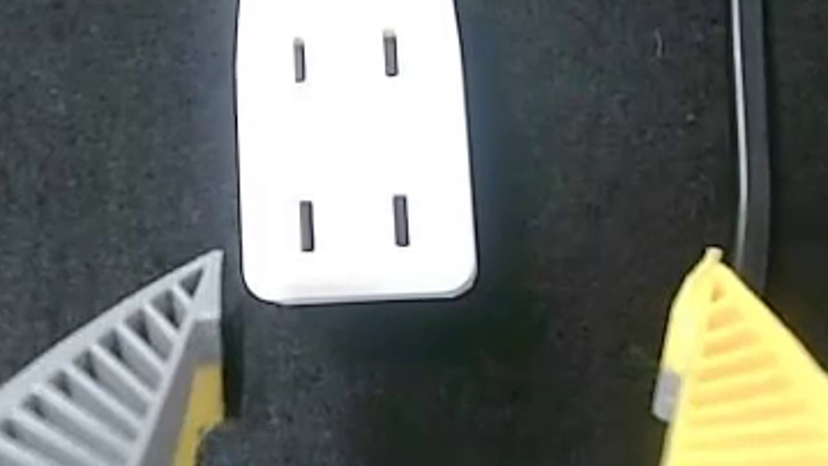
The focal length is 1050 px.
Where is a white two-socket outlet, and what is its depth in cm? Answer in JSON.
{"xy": [349, 74], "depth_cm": 13.3}
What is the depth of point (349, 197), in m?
0.13
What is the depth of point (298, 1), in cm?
13.6
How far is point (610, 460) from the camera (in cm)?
14.0
